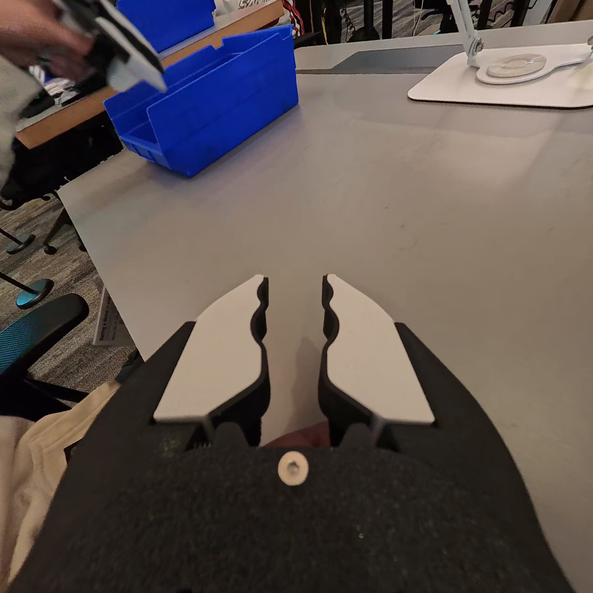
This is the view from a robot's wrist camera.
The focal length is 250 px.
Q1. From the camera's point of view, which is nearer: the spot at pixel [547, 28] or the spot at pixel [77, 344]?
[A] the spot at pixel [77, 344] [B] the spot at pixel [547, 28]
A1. B

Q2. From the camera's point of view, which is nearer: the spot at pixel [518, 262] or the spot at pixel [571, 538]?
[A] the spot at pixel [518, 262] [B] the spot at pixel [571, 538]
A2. B

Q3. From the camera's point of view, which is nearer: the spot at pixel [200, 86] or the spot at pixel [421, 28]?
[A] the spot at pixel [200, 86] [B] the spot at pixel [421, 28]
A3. A

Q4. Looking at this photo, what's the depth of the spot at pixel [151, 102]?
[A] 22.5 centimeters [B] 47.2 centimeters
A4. B

